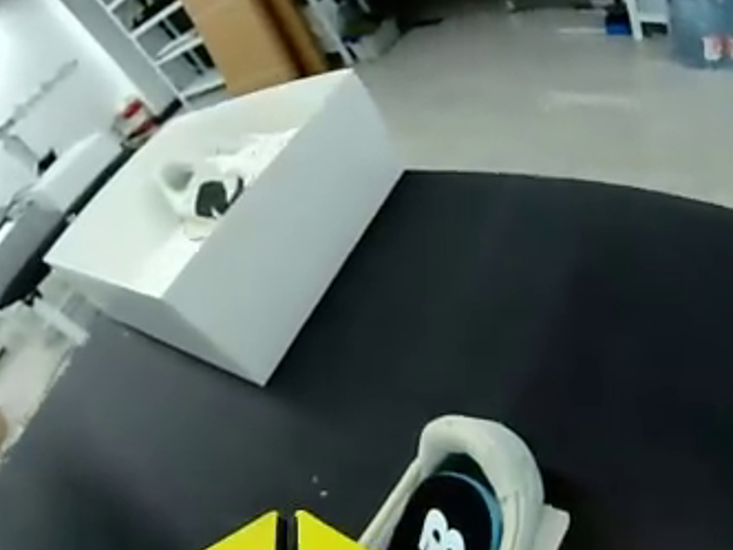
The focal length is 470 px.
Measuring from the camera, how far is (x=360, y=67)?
120.87 inches

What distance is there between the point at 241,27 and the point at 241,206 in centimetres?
316.6

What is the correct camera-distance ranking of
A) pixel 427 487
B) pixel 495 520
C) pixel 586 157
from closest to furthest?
pixel 495 520, pixel 427 487, pixel 586 157

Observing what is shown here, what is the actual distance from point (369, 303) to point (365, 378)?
8.0cm

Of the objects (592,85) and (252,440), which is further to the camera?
(592,85)

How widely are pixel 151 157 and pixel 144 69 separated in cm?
442.0

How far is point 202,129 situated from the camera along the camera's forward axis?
0.62 metres

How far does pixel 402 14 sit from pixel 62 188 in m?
3.06

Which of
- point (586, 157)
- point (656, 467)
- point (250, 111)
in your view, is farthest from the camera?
point (586, 157)

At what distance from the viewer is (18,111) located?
2858 millimetres

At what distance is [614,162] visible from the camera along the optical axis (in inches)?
60.17

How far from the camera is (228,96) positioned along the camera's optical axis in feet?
12.81

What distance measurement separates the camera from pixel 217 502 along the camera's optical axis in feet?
1.12

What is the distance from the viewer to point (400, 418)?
0.34m

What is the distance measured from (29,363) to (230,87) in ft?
8.42

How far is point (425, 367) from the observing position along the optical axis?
35.7cm

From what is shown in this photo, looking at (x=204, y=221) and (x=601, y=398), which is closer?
(x=601, y=398)

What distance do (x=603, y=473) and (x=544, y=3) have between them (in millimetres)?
3423

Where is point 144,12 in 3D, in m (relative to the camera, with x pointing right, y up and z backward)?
(-2.035, 2.736, -3.771)

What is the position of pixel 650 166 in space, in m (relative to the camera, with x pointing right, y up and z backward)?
(1.034, 0.424, -1.443)

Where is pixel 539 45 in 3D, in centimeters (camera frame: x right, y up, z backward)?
(102.4, 133.2, -233.0)

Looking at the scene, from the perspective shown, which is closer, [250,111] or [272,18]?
[250,111]

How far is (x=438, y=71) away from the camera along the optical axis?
8.328 ft
